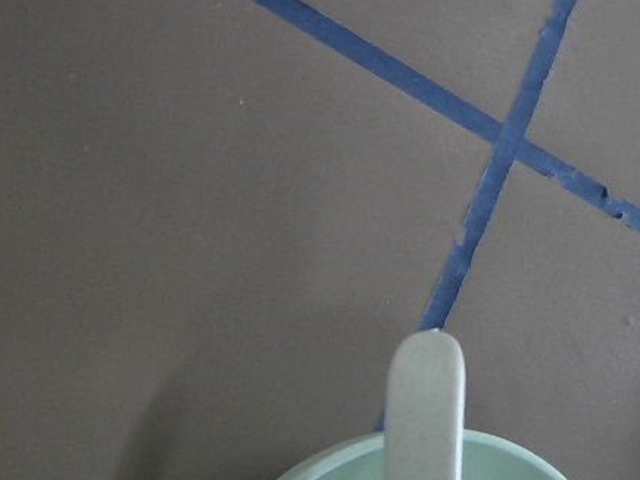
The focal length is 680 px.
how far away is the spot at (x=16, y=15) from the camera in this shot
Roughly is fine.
22 cm from the camera.

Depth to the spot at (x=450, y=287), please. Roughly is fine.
25 cm from the camera.

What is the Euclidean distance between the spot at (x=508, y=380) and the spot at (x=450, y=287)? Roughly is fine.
Approximately 4 cm.

